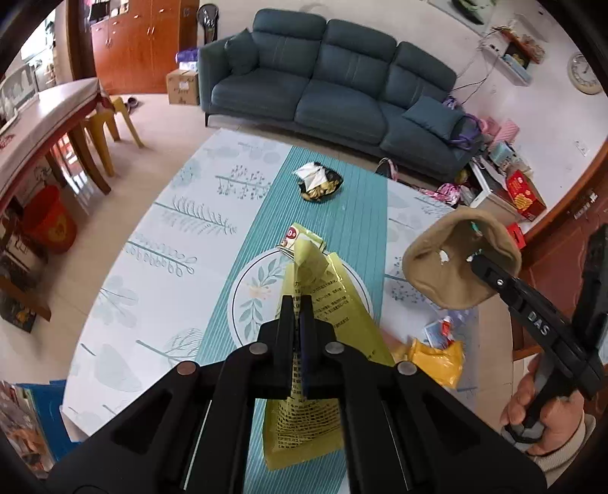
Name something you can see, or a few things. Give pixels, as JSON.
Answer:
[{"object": "yellow bag", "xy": [334, 304]}]

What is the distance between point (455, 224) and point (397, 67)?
231.6 centimetres

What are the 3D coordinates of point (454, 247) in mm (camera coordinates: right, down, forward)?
(173, 7, 219)

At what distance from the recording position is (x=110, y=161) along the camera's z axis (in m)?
1.320

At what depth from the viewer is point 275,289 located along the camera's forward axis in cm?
37.3

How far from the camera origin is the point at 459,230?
208 mm

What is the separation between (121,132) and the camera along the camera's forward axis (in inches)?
65.97

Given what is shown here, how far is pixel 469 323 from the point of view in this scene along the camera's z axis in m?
0.390

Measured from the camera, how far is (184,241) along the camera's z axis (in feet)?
1.261

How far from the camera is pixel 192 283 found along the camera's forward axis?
1.143ft

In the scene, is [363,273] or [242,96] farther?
[242,96]

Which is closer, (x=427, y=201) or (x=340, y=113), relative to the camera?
(x=427, y=201)

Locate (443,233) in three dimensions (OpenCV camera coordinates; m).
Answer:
(0.144, -0.007, 0.202)

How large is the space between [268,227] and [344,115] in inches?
56.73

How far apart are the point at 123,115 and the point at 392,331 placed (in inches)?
85.87

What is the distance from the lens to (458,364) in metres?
0.255

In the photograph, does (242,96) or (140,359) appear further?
(242,96)

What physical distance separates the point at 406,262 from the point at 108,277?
0.463m
